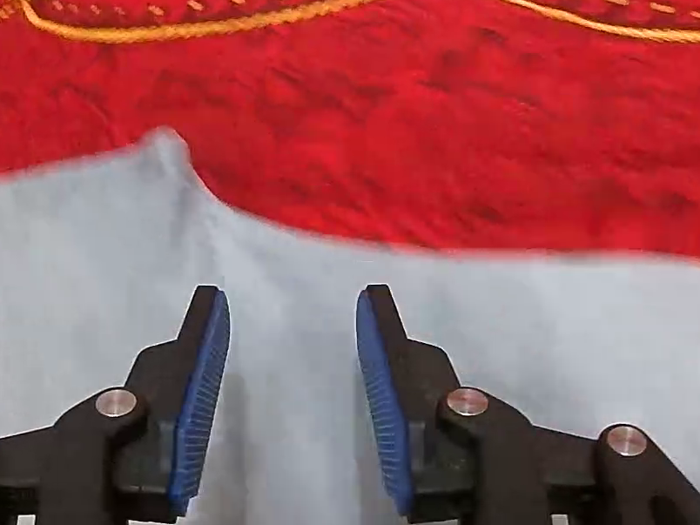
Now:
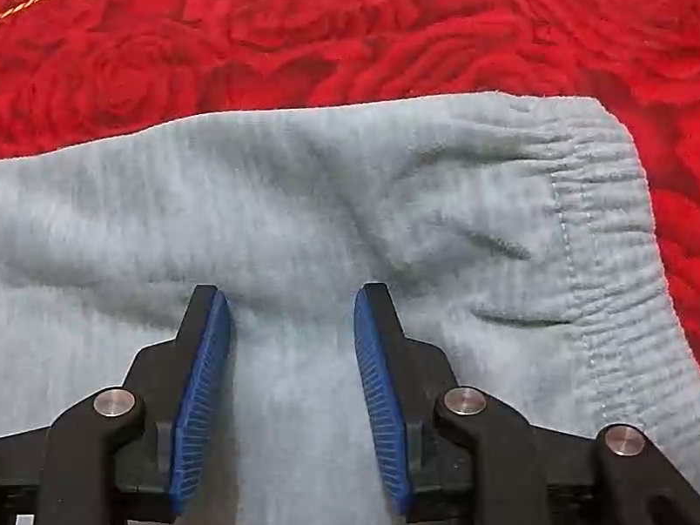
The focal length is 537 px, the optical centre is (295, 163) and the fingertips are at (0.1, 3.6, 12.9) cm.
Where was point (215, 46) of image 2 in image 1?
[585, 153]
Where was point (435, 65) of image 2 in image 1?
out of view
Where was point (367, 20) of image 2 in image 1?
out of view
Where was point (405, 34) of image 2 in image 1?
out of view
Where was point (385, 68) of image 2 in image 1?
out of view
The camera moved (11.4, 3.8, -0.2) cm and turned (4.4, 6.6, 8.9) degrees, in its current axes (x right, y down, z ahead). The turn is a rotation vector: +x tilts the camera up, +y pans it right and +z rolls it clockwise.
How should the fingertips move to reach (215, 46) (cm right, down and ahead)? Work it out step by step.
In image 1: (585, 153)
Lens distortion: too large to triangulate
Depth by eye ≈ 19.0 cm
Right of the camera ≈ -2.9 cm
Down from the camera ≈ -4.3 cm
Offset = (right, down, depth) - fingertips = (-2.9, -4.3, 19.0) - (0.1, 3.6, 12.9) = (-3.0, -7.9, 6.1) cm
Between the fingers? no
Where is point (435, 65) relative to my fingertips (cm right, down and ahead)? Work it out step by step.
In image 1: out of view, so can't triangulate
Depth by eye ≈ 16.1 cm
Right of the camera ≈ 4.4 cm
Down from the camera ≈ -3.0 cm
Offset = (right, down, depth) - fingertips = (4.4, -3.0, 16.1) - (0.1, 3.6, 12.9) = (4.3, -6.6, 3.2) cm
Between the fingers? no
